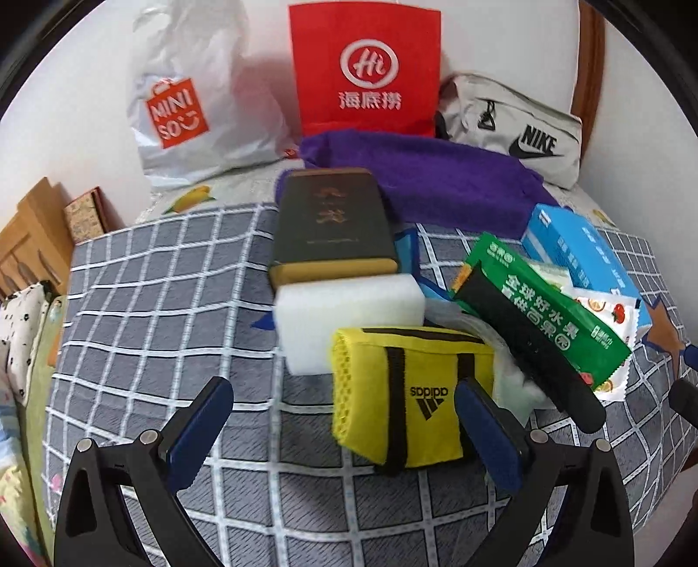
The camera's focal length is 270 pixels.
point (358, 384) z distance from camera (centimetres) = 11.2
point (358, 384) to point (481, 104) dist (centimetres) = 49.4
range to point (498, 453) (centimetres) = 6.5
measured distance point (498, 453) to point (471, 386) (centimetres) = 3.2
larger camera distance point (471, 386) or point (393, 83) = point (393, 83)
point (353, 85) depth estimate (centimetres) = 30.9
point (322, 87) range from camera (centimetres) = 31.3
